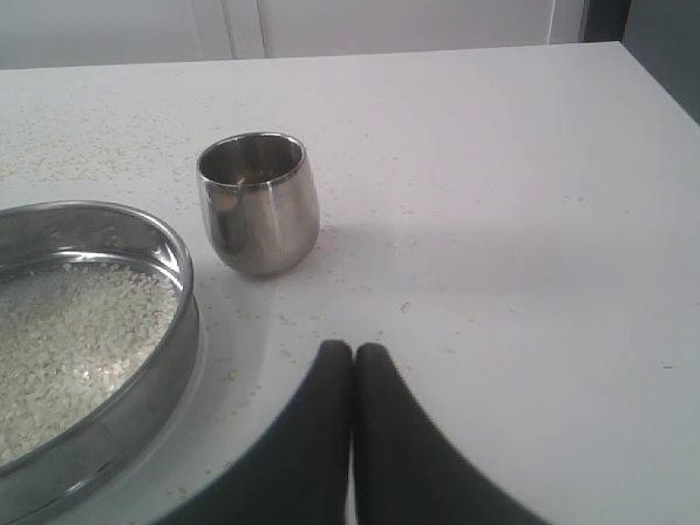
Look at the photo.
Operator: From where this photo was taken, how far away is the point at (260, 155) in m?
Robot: 0.39
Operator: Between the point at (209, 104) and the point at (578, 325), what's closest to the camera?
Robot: point at (578, 325)
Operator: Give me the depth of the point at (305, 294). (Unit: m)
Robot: 0.38
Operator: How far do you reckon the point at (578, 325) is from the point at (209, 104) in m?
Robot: 0.45
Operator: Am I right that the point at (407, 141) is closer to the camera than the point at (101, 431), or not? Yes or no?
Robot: No
